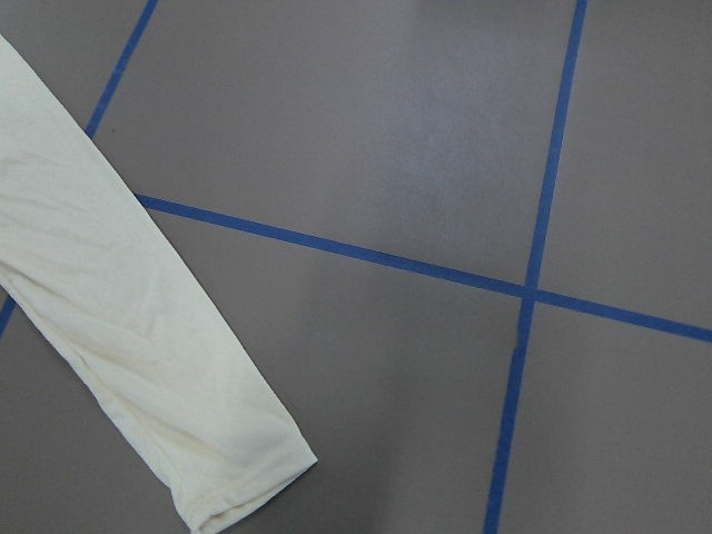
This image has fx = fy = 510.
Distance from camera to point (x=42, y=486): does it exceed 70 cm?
No.
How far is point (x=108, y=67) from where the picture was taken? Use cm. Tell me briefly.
About 47.6 cm.
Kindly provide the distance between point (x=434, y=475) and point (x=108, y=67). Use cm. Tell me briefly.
Best guess: 45.3 cm.
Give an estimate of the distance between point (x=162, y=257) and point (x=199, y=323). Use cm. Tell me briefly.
About 6.5 cm.
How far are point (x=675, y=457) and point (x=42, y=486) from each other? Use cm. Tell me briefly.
About 45.9 cm, straight-line.
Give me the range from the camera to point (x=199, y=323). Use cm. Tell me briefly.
40.5 cm, roughly.
